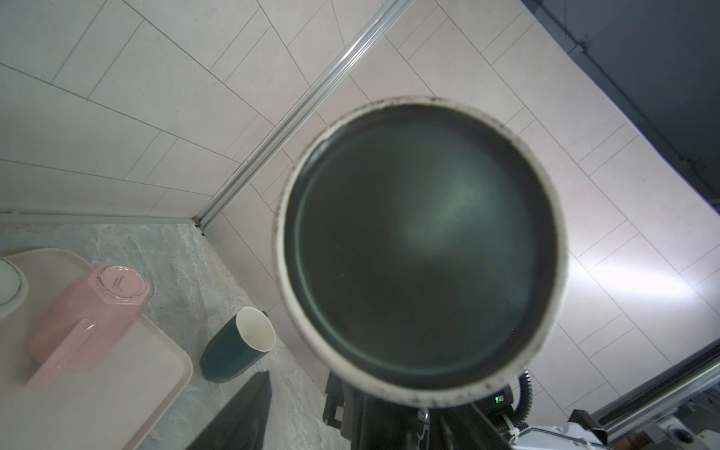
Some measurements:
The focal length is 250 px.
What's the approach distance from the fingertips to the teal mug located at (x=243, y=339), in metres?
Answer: 0.219 metres more.
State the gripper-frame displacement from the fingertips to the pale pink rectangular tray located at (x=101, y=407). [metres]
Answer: About 0.298 metres to the left, 0.219 metres down and 0.119 metres forward.
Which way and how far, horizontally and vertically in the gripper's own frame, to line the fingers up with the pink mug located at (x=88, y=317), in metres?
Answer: To center the pink mug located at (x=88, y=317) on the tool axis, the gripper moves 0.291 metres to the left and 0.113 metres down.
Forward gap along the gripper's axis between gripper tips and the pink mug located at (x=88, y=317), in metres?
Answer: About 0.149 metres along the axis.
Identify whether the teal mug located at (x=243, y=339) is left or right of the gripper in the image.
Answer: Left, I think.
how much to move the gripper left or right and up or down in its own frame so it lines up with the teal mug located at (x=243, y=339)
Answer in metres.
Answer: The sideways and vertical offset from the gripper's axis to the teal mug located at (x=243, y=339) is 0.164 metres to the left and 0.223 metres down.
